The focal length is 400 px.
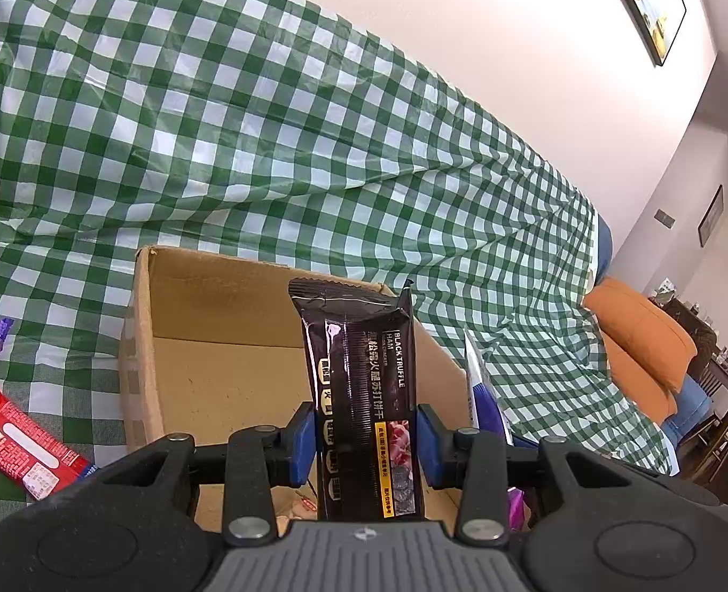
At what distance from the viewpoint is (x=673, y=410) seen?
3.203ft

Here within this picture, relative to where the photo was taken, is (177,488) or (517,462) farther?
(517,462)

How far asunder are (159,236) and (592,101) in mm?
1315

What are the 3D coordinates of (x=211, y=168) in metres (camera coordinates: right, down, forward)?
(-0.211, -0.178, 0.502)

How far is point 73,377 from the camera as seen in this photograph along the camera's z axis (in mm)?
290

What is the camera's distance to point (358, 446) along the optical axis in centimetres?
13.6

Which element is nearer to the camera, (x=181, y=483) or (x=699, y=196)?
(x=181, y=483)

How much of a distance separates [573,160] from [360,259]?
0.93 metres

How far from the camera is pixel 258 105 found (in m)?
0.52

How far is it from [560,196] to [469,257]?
1.458 feet

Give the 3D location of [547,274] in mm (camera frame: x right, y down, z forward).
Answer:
(544, -67, 1088)

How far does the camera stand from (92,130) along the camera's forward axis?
0.38m

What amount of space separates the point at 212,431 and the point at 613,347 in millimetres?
1217

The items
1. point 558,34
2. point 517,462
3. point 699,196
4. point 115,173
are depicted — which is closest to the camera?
point 517,462

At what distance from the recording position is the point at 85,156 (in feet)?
1.28

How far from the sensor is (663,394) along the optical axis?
37.95 inches

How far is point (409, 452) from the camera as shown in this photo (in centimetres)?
13.7

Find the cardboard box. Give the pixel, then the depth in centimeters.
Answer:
(208,307), 36.8 centimeters
